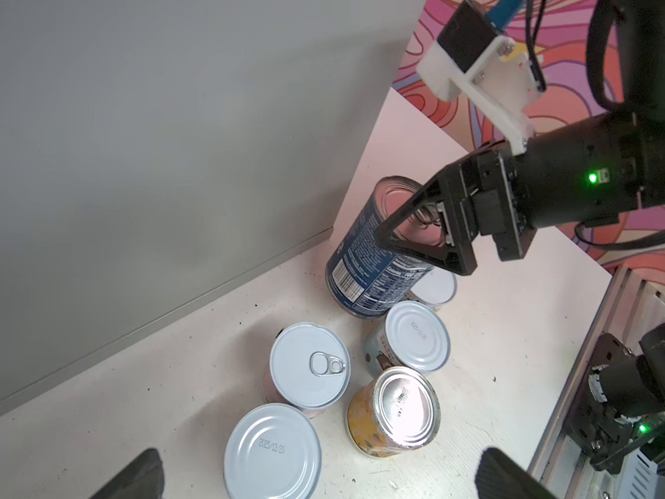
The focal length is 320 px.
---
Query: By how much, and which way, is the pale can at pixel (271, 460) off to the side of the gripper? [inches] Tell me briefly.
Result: Probably 1.4 in left.
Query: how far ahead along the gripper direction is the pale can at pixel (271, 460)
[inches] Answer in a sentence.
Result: It's 4.1 in.
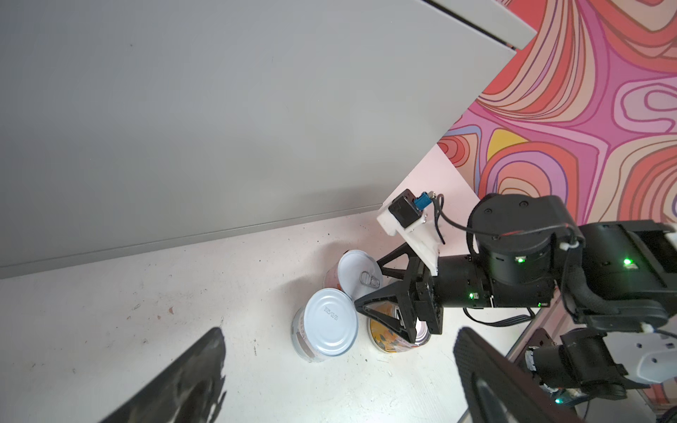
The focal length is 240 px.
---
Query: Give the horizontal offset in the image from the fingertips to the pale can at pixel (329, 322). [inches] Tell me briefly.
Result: Approximately 0.4 in left.
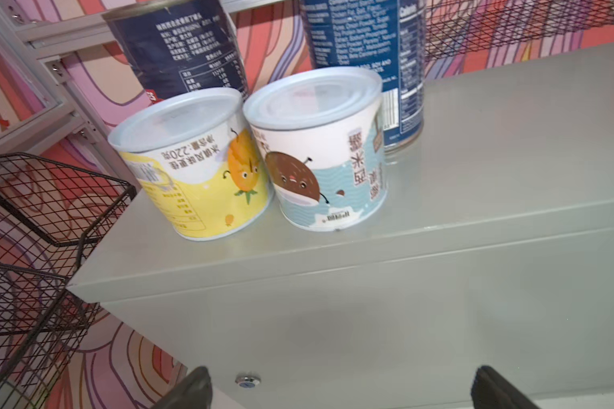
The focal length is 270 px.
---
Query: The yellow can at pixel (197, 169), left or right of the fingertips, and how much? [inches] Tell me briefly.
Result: About 3.0 in left.
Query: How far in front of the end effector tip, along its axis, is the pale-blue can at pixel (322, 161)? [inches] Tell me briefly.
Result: Roughly 2.8 in.
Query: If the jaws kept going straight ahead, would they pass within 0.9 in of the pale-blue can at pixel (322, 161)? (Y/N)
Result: N
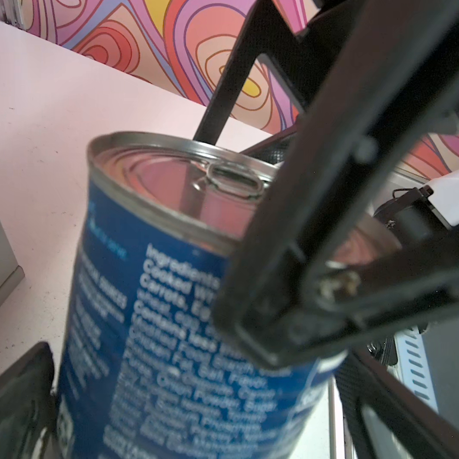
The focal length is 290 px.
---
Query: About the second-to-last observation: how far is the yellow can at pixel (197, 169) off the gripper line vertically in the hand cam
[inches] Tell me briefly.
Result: Roughly 2.0 in up.
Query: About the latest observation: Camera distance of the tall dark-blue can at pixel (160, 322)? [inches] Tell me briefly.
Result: Depth: 2.1 in.
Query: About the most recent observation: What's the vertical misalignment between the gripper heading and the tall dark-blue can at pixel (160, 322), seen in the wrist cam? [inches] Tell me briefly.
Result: 1.7 in up in the tool frame.
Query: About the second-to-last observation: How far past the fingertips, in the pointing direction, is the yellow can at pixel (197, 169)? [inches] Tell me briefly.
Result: 3.2 in from the fingertips.
